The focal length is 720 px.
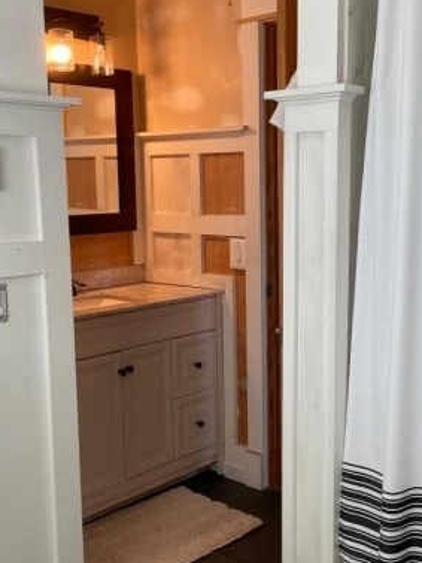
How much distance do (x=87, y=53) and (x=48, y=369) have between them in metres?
1.79

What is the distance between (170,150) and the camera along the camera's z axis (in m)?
3.41

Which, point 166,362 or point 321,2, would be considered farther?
point 166,362

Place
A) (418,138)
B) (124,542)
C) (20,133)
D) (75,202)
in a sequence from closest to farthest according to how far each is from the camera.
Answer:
(418,138) → (20,133) → (124,542) → (75,202)

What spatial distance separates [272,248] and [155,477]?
1.11m

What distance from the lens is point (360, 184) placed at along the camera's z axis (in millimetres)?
1835

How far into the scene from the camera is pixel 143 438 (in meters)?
3.05

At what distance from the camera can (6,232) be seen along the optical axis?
1.95 metres

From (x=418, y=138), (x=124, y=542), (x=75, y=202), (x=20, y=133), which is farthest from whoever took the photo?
(x=75, y=202)

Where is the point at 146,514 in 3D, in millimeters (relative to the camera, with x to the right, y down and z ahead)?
(-264, 960, 2957)

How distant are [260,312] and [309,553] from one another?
1320mm

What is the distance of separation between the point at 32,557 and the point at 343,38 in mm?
1657

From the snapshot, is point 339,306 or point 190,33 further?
point 190,33

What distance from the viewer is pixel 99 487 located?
9.44 ft

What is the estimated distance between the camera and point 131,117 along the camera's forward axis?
11.4 ft

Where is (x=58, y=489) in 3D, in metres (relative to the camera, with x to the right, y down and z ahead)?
(-0.44, 0.61, 2.11)

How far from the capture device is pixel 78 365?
2781 millimetres

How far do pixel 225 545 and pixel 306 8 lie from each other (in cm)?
192

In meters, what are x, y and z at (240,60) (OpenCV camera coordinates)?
(0.13, -0.97, 3.14)

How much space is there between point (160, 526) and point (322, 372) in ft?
4.32

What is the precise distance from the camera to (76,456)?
215cm

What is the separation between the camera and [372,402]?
1.77 meters

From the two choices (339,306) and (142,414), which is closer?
(339,306)
